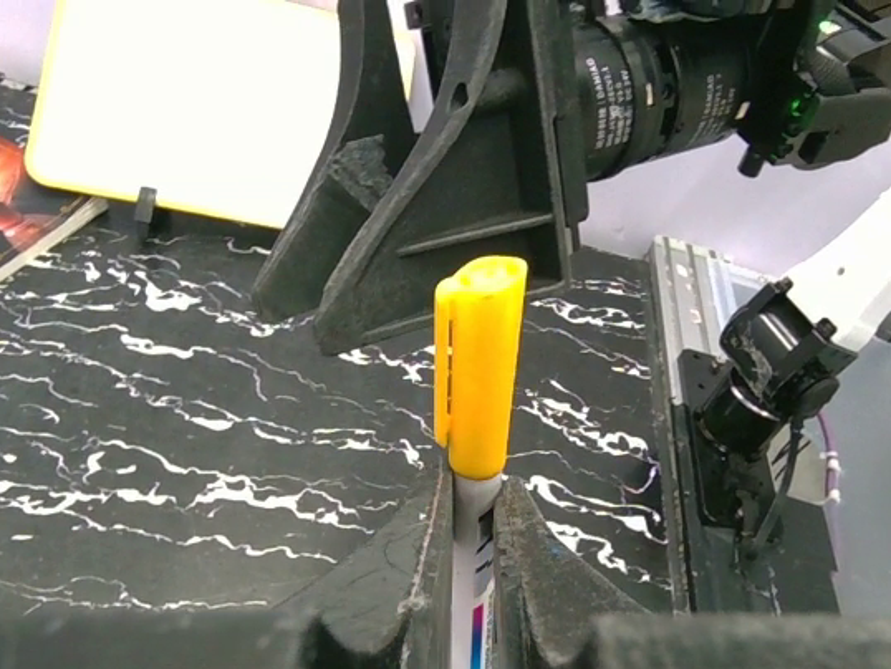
Q: how far are the fingertips from the pen at [479, 297], in meters? Number only. 0.051
